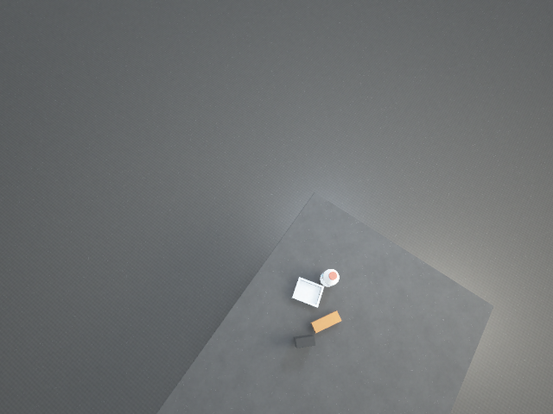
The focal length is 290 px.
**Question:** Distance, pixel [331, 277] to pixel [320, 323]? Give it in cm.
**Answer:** About 19.2 cm

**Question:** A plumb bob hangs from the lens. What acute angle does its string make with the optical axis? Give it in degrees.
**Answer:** About 20°

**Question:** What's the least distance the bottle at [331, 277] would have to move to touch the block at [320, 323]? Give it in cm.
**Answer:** About 9.5 cm

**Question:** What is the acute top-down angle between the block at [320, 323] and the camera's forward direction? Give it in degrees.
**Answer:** About 63°

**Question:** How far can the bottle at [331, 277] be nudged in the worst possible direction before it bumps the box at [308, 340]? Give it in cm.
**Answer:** About 19.1 cm

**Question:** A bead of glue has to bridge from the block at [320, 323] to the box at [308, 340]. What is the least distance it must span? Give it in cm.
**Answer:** About 1.7 cm

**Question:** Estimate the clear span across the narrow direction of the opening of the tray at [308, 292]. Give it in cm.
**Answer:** About 6.9 cm

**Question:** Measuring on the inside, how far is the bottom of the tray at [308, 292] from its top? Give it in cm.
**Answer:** About 1.7 cm

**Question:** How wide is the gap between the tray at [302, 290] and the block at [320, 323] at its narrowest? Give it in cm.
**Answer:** About 4.0 cm

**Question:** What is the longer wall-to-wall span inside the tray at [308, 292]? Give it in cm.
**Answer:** About 8.9 cm

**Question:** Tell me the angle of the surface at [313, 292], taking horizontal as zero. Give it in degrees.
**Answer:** About 1°

